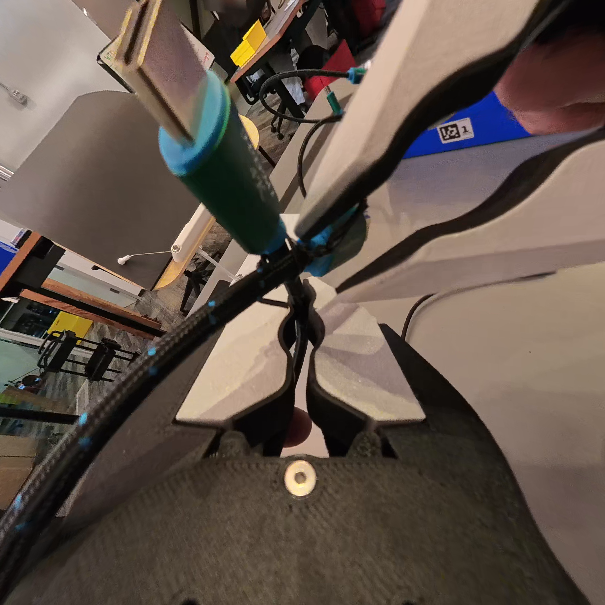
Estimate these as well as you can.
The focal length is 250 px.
Of pixel column 329, row 380 and pixel column 213, row 471, which is a longer way from the camera? Answer: pixel column 329, row 380
Tell me which of pixel column 530, row 447 and pixel column 4, row 233 sits nearer to the lens. Answer: pixel column 530, row 447
Could you check if pixel column 43, row 90 is closer to the camera than 2000mm? Answer: no
Depth check: is pixel column 11, row 80 in front of pixel column 248, row 348 from the camera's point of view? Answer: no
